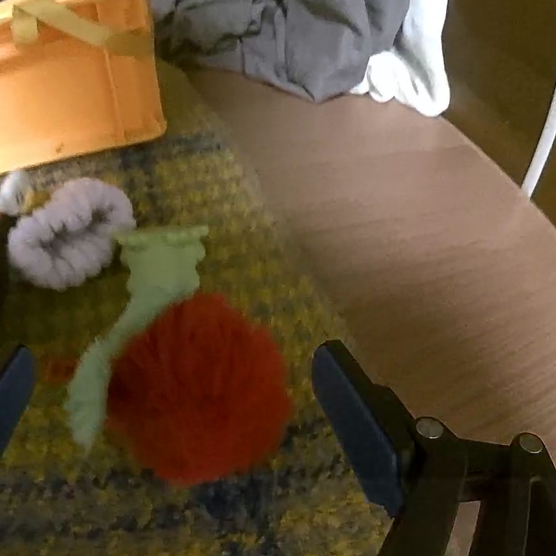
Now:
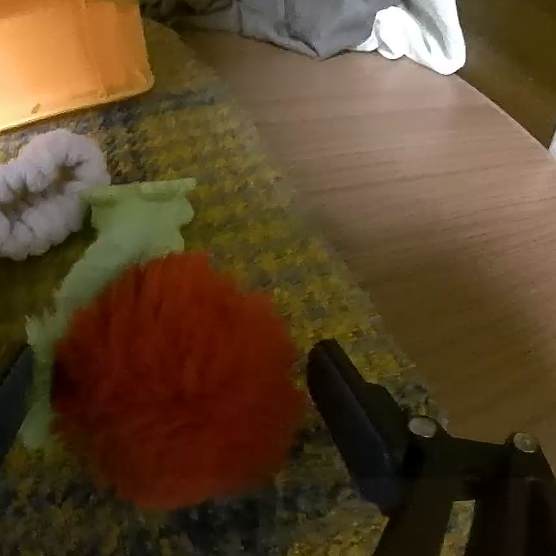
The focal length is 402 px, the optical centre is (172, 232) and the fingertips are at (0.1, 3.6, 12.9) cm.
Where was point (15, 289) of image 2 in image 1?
[54, 313]
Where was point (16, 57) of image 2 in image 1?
[42, 101]
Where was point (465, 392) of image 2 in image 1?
[426, 400]
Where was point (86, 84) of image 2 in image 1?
[106, 128]
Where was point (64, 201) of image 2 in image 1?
[97, 241]
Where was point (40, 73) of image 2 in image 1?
[64, 116]
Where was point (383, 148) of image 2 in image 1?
[372, 192]
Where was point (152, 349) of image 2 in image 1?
[190, 364]
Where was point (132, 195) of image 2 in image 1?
[159, 241]
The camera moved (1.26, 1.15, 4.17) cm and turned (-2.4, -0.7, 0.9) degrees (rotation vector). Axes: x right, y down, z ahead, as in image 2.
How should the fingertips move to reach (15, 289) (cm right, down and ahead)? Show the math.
Same point in image 1: (54, 313)
Lens distortion: too large to triangulate
Estimated depth ≈ 18.9 cm
Right of the camera ≈ -7.8 cm
Down from the camera ≈ 2.8 cm
From the fingertips = (right, down, depth) − fingertips = (-7.8, 2.8, 18.9) − (0.1, 3.6, 12.9) = (-7.9, -0.8, 6.0) cm
Between the fingers? no
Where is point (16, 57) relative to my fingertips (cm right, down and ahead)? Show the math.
Same point in image 1: (42, 101)
Lens distortion: too large to triangulate
Estimated depth ≈ 27.1 cm
Right of the camera ≈ -11.9 cm
Down from the camera ≈ -13.5 cm
From the fingertips = (right, down, depth) − fingertips = (-11.9, -13.5, 27.1) − (0.1, 3.6, 12.9) = (-12.0, -17.1, 14.2) cm
Between the fingers? no
